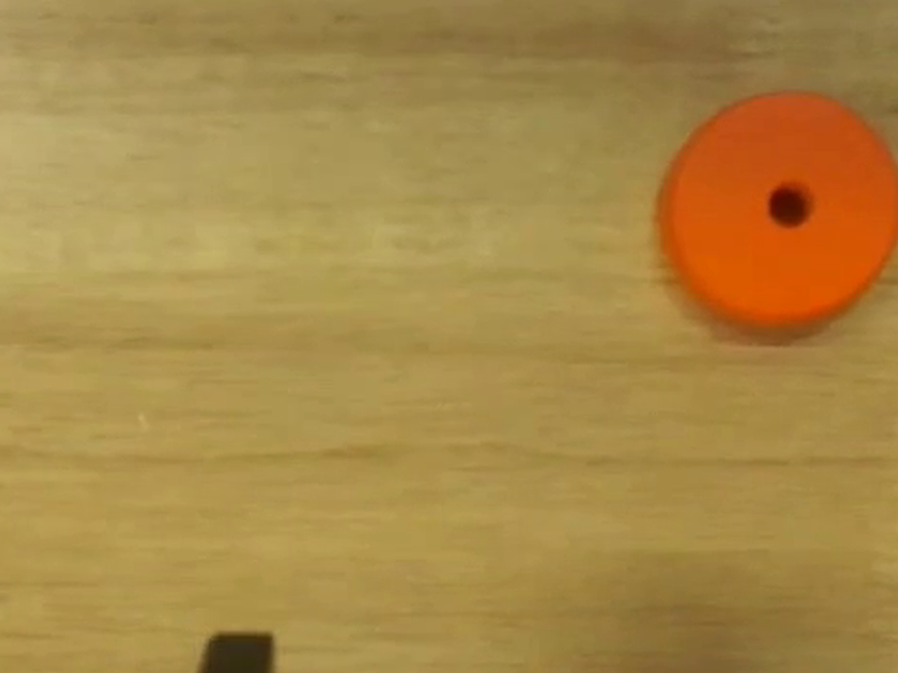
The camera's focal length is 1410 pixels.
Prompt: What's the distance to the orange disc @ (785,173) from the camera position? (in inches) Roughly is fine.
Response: about 9 inches

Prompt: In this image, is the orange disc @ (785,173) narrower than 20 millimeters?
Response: no

